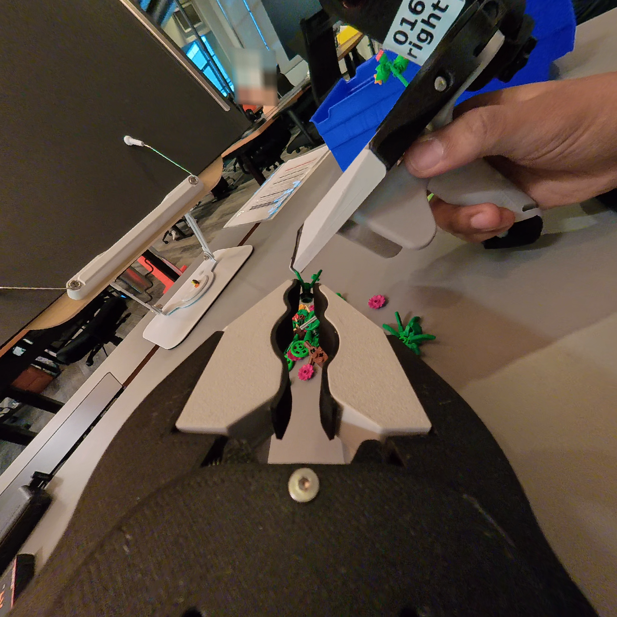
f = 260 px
Q1. camera to the spot at x=85, y=317 distance pls
A1. roughly 1817 mm

Q2. camera to the pink flower @ x=376, y=301 distance pls
A2. roughly 231 mm

Q3. camera to the spot at x=177, y=77 distance pls
A3. roughly 359 mm

Q4. camera to the blue bin @ x=360, y=113 distance pls
A4. roughly 368 mm

Q5. camera to the spot at x=160, y=402 distance pls
A5. roughly 70 mm

Q6. camera to the spot at x=581, y=65 distance pls
A6. roughly 297 mm

Q7. Depth of the spot at x=610, y=475 from the viewer?
A7. roughly 107 mm

Q8. Depth to the spot at x=442, y=148, please.
A8. roughly 124 mm

